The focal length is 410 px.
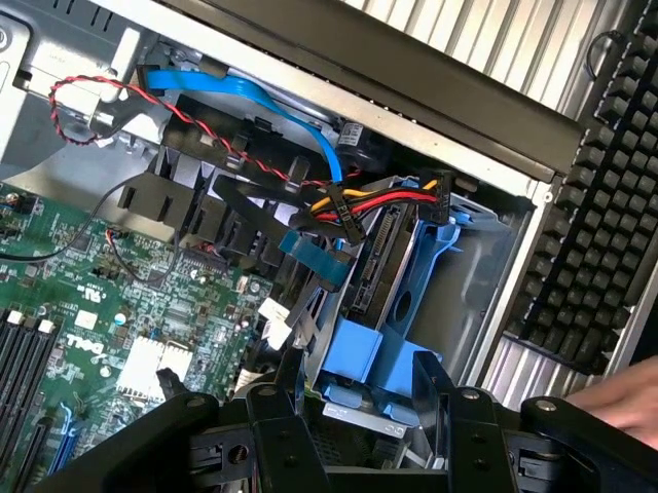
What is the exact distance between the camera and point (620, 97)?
349 millimetres

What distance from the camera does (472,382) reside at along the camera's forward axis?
0.191 m

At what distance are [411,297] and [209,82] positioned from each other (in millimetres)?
152

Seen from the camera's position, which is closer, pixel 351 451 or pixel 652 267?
pixel 351 451

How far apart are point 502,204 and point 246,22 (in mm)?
144

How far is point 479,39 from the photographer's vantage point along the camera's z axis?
14.17 inches

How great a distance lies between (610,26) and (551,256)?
0.763ft

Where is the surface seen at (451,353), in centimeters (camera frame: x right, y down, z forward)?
(6.6, 5.5, 21.7)

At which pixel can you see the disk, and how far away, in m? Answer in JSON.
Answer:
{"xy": [373, 259], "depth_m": 0.197}

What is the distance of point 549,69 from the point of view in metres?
0.372

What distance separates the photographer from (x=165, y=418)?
9.3cm

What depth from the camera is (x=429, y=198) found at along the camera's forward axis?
171 millimetres

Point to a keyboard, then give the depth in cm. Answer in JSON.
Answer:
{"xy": [606, 195], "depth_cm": 34.8}

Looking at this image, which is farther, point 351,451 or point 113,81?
point 351,451

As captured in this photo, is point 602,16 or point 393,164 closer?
point 393,164

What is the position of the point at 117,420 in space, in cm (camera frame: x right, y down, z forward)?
(-16.3, 13.1, 31.0)

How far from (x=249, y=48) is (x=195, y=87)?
0.030 meters

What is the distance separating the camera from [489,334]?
0.192 metres

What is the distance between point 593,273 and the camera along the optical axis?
36.0 cm
